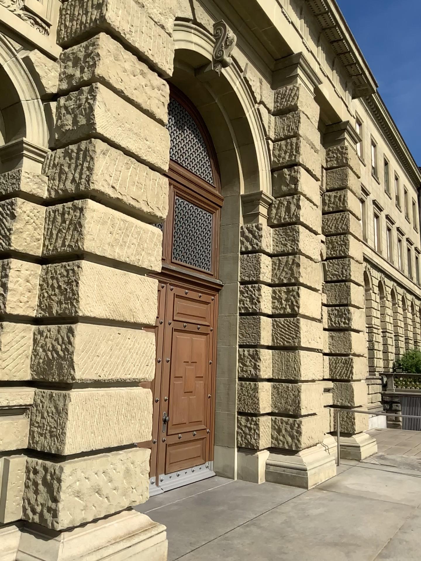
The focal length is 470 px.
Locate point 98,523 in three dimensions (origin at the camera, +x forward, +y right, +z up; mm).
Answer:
(3562, -846, -1901)

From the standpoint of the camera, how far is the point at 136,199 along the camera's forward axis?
4.15m

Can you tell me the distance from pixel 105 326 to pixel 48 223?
98cm

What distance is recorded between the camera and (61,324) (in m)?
3.71

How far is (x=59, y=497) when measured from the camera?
11.0 ft

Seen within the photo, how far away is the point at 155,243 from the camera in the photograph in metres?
4.39

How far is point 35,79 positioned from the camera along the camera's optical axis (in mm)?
4090

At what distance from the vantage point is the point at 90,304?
374 cm

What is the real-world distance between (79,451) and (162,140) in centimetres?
292

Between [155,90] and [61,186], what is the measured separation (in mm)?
1445

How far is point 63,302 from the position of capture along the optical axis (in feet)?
12.3

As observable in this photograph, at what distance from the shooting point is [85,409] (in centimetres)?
361

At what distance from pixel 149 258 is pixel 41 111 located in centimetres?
159

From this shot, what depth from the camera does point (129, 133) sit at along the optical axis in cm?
416

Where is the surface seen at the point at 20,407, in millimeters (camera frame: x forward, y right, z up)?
(3592, -1460, -1024)

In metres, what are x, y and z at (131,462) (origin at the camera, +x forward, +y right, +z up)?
(3.87, -0.65, -1.56)

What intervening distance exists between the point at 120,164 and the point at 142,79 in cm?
101
